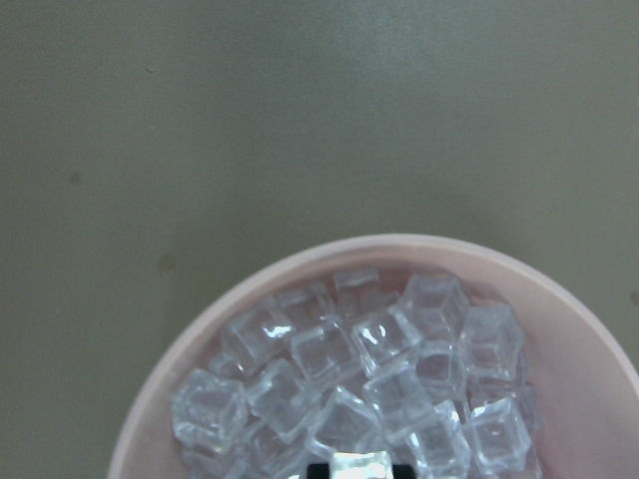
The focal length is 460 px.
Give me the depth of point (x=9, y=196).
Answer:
24 cm or so.
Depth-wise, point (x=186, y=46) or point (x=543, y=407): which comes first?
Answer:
The closer one is point (x=543, y=407).
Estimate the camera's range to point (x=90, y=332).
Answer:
25 cm.
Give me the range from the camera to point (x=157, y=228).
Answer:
25 cm, roughly.
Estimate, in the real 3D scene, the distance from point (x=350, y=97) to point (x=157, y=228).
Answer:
~13 cm
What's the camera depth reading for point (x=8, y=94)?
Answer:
Depth: 24 cm.
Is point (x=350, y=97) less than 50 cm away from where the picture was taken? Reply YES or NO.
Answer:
YES
